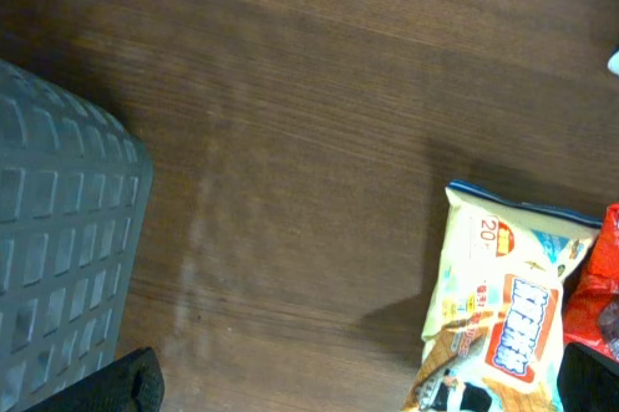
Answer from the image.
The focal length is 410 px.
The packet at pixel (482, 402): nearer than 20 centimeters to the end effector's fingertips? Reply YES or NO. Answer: NO
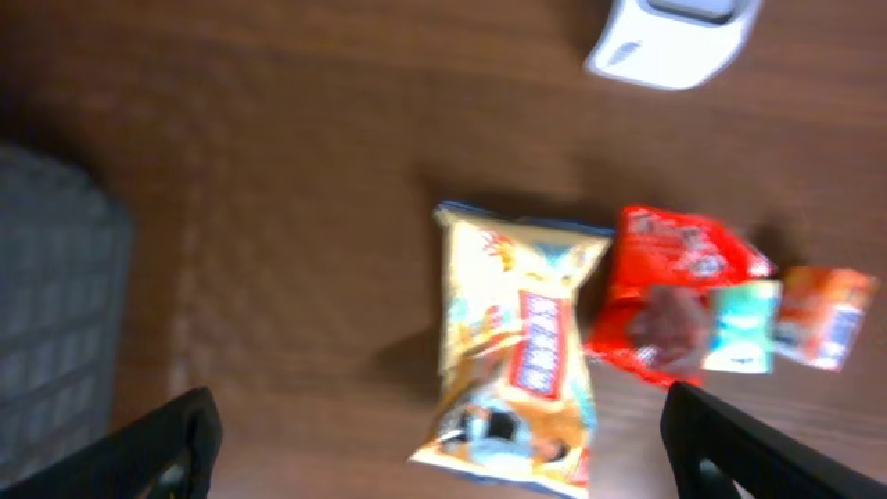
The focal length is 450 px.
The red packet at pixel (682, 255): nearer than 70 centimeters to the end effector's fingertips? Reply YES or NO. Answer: YES
